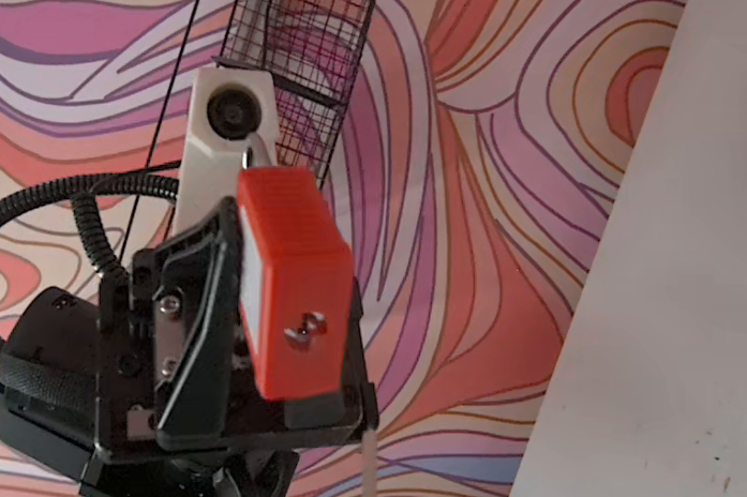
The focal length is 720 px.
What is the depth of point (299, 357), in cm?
17.2
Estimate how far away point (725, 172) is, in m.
0.47
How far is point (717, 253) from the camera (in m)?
0.45
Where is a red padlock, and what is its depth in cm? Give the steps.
Location: (295, 292)
Opposite edges: (292, 167), (301, 398)
Size in the image = √((301 − 292)² + (398 − 167)²) = 231 px
True size ≈ 5.6 cm
Depth = focal length × true size ÷ size in the image = 720 × 5.6 ÷ 231 = 17.5 cm
